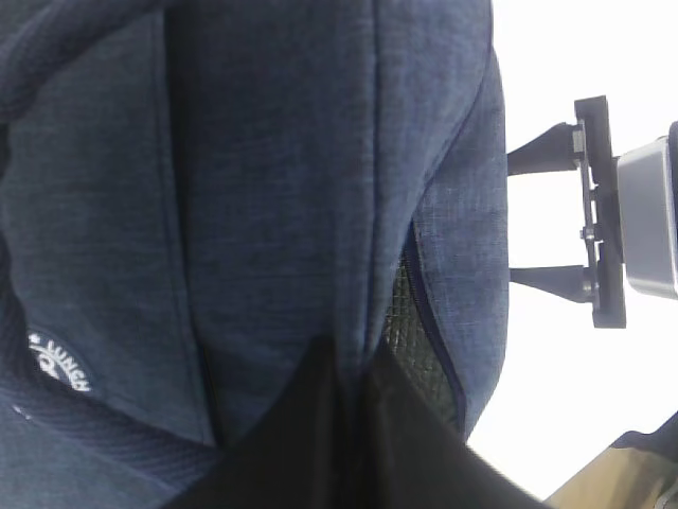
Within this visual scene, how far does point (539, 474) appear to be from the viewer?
0.443 metres

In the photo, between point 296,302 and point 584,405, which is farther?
point 584,405

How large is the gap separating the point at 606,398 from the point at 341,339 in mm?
486

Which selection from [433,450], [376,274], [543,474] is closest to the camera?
[433,450]

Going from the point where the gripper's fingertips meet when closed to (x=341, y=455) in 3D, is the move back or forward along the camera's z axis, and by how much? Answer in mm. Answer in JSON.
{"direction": "back", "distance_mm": 26}

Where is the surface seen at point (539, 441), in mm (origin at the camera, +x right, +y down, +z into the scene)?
(170, 173, 445)

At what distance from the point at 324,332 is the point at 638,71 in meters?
0.561

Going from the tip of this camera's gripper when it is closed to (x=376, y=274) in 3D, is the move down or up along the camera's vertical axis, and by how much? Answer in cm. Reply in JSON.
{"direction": "up", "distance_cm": 2.8}

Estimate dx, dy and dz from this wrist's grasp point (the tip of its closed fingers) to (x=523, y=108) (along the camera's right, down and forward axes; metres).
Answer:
(0.157, -0.146, 0.332)

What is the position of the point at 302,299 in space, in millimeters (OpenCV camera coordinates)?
(-8, 14, 113)

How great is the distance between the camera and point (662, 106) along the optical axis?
1.843 ft

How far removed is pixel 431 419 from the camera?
0.084 metres

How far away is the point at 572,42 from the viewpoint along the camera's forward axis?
1.595 feet

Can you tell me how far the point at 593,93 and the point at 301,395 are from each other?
50.7 cm

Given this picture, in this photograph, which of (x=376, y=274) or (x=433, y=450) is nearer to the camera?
(x=433, y=450)

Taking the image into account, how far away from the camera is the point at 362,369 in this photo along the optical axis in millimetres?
101

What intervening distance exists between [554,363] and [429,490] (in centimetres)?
43.9

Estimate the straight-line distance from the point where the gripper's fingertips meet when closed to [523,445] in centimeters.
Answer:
37.5

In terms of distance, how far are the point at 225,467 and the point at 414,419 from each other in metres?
0.030

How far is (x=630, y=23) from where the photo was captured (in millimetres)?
535

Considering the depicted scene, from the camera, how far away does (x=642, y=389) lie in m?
0.527

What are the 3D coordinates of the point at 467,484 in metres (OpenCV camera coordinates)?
(0.016, 0.031, 0.066)

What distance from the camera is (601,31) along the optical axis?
1.669 ft

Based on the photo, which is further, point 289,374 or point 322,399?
point 289,374

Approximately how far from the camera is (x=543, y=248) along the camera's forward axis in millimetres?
459

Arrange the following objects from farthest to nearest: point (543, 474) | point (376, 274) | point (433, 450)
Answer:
point (543, 474) > point (376, 274) > point (433, 450)
